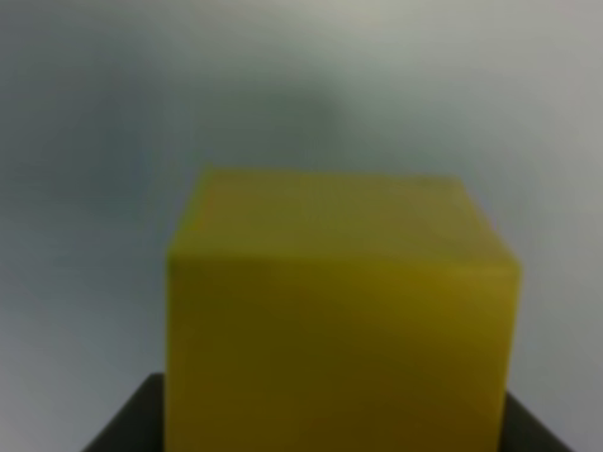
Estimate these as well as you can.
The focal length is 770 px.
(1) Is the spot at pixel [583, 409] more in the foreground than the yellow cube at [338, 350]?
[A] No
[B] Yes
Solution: A
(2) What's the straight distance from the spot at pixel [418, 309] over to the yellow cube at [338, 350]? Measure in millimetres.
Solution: 10 millimetres.
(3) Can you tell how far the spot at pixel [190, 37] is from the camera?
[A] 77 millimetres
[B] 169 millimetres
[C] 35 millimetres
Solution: B
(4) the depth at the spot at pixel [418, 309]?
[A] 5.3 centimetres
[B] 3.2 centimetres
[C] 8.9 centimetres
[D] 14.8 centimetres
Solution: C
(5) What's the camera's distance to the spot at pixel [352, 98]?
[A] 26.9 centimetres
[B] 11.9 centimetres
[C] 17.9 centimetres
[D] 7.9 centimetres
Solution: C
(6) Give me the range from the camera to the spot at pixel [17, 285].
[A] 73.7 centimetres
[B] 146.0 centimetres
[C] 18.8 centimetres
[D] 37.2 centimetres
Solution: C
